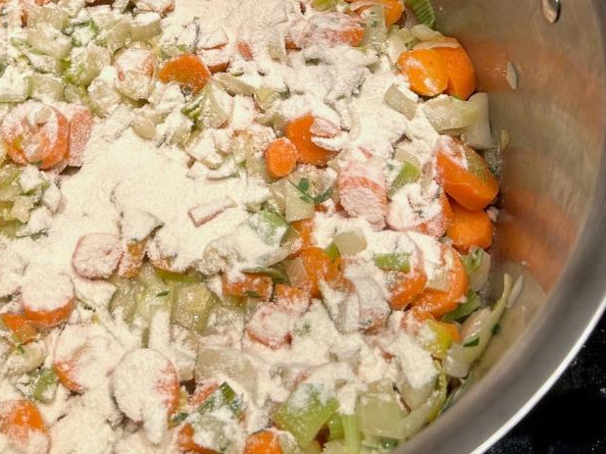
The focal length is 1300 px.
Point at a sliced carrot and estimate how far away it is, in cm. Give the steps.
Position in the image: (465, 175)
Edges: (438, 140), (486, 205)
Size in pixels = sqrt((486 - 438)^2 + (205 - 140)^2) = 81 px
Actual size: about 2.9 cm
Depth = focal length * actual size / size in pixels = 1300 * 2.9 / 81 = 46.5 cm
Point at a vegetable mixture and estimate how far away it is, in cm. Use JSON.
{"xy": [142, 220], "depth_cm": 45.7}
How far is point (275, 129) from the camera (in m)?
0.488
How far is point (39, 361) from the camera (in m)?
0.444
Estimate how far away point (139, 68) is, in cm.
49.5
